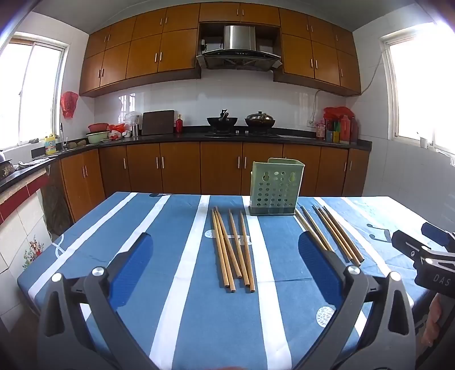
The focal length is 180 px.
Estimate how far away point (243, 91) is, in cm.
188.9
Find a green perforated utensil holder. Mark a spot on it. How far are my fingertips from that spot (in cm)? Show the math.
Where the fingertips would meet: pixel (226, 231), depth ≈ 13.1 cm
Green perforated utensil holder: pixel (277, 179), depth ≈ 42.4 cm
Forward = object depth - fingertip depth = 42.4 - 13.1 = 29.3 cm
Right of the fingertips ≈ 12.6 cm
Down from the fingertips ≈ -5.2 cm
Straight-line distance = √(forward² + right² + down²) = √(29.3² + 12.6² + (-5.2)²) = 32.3 cm
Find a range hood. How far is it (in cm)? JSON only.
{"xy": [239, 54], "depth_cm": 136.2}
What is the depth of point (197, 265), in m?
0.278
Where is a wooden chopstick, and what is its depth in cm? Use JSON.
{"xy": [233, 224], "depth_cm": 40.8}
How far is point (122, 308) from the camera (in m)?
0.168
